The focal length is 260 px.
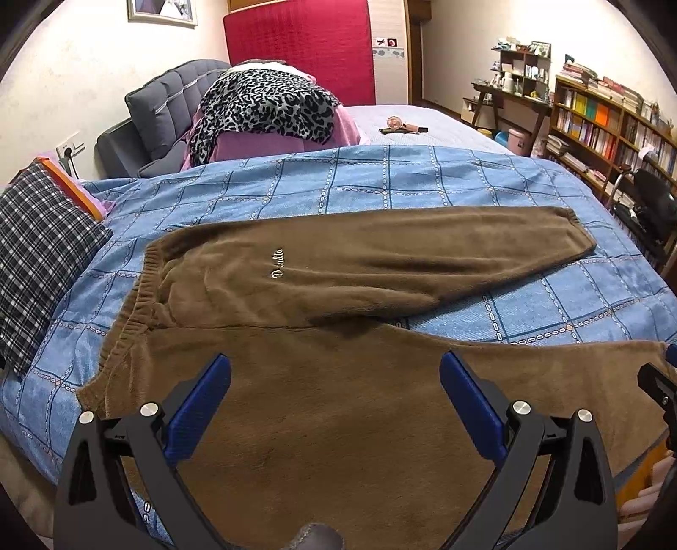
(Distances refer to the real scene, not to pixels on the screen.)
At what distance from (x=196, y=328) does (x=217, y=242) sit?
187 millimetres

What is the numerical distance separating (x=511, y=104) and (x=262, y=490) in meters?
3.799

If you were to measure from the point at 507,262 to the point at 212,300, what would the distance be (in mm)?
446

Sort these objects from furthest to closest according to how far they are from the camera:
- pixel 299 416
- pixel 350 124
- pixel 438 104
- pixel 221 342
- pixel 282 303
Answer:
1. pixel 438 104
2. pixel 350 124
3. pixel 282 303
4. pixel 221 342
5. pixel 299 416

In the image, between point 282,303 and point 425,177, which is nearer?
point 282,303

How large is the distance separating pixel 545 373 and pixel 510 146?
304.8 centimetres

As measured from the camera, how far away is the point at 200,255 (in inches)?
15.68

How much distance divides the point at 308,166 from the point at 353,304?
1.428 feet

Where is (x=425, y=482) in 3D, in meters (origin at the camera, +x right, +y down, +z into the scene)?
(0.077, 0.175, 0.164)

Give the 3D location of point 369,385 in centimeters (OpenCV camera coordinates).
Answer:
(3.3, 10.5, 24.3)

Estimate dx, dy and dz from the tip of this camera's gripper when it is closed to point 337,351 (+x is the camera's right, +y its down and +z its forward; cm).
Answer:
(0.2, 4.2, 14.1)

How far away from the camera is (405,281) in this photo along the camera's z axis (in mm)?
328

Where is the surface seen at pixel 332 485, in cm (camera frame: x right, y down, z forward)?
(-0.2, 17.6, 17.2)

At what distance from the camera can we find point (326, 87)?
2650 millimetres

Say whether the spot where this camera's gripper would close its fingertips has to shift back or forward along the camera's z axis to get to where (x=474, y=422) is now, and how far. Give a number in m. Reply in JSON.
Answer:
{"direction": "back", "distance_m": 0.055}

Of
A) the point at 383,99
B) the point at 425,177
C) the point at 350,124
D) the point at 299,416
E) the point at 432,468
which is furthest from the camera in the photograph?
the point at 383,99

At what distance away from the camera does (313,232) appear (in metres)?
0.430

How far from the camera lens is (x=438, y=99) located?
4.001 meters

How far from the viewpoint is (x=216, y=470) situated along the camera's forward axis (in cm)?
17.4

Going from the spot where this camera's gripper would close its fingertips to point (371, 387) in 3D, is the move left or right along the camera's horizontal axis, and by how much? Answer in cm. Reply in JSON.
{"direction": "right", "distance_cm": 3.6}

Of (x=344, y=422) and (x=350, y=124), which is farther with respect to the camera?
(x=350, y=124)

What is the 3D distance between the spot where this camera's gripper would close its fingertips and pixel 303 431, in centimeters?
13.5

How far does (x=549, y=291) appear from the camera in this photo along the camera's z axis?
1.020 ft

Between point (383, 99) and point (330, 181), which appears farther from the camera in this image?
point (383, 99)

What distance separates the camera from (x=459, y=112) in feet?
11.190

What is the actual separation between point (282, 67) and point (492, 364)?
2.134 m

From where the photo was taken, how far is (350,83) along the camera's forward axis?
2621 mm
